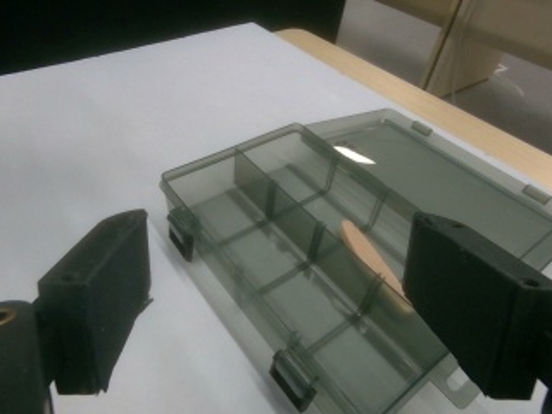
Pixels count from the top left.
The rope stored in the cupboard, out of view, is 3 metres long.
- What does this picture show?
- An open, see-through plastic case with compartments lies on a white surface between two dark gripper fingers, with a tan, rounded-end object in it.
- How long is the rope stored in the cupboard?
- The rope is 3 metres long.
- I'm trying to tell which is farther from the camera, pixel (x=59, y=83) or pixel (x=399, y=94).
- pixel (x=399, y=94)
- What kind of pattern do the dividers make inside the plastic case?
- A grid of rectangles
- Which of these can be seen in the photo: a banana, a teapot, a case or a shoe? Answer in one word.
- Case
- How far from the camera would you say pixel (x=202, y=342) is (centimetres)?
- 21.8 centimeters
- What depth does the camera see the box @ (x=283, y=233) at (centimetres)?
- 28.1 centimeters
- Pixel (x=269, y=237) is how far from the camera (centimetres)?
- 28.0 centimeters
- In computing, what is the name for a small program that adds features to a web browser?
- A browser extension
